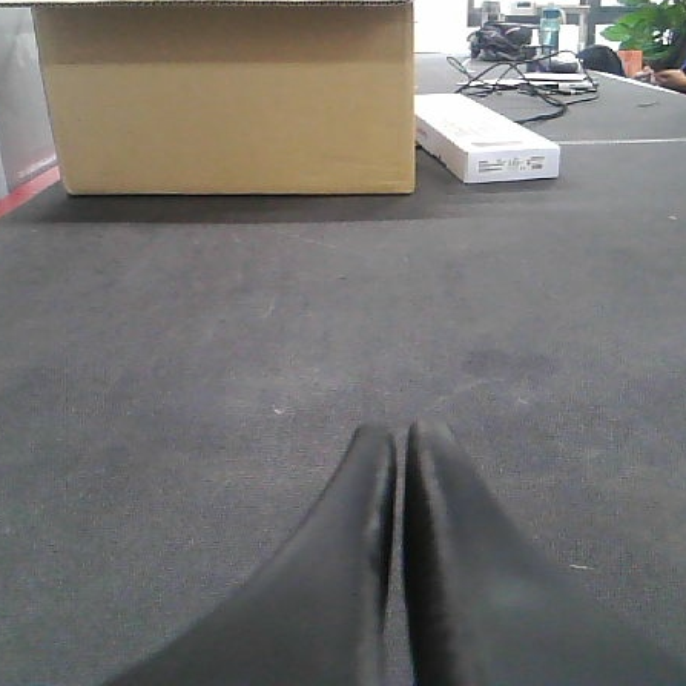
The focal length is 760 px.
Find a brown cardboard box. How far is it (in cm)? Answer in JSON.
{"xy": [201, 94], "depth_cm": 92.1}
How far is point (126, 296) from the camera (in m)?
0.67
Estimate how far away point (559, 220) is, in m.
0.88
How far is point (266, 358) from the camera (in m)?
0.55
